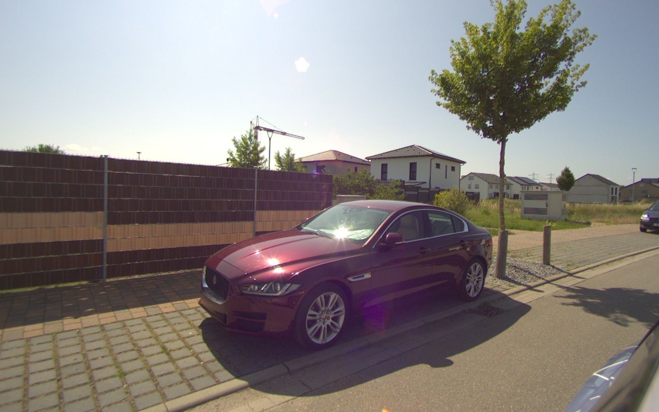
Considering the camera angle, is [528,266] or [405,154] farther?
[405,154]

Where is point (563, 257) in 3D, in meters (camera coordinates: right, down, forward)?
(5.80, 1.23, 8.69)

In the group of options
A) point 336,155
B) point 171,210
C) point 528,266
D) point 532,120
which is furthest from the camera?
point 336,155

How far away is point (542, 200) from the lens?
1986 cm

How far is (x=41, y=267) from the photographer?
15.8 feet

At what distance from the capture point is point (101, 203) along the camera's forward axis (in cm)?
522

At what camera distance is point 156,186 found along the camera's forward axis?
18.8ft

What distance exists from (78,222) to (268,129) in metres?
19.4

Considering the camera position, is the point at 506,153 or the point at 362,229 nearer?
the point at 362,229

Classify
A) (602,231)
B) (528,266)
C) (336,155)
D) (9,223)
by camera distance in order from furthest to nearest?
1. (336,155)
2. (602,231)
3. (528,266)
4. (9,223)

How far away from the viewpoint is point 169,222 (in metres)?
5.87

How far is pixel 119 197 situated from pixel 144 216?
0.46 meters

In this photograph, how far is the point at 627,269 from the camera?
7.69 metres

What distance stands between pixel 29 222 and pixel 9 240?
0.30 meters

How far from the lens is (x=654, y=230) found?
15.8 m

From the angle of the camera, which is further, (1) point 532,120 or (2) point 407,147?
(2) point 407,147

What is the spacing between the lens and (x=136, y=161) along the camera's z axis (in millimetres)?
5512

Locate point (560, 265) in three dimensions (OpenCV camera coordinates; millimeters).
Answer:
(5051, 1248, 7682)

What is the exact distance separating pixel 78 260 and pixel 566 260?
9.84 metres

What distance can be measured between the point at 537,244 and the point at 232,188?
9380 mm

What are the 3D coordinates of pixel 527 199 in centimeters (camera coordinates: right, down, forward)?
(1147, -36, 2029)

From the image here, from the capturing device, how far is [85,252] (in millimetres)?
5142

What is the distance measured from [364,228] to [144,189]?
363 centimetres
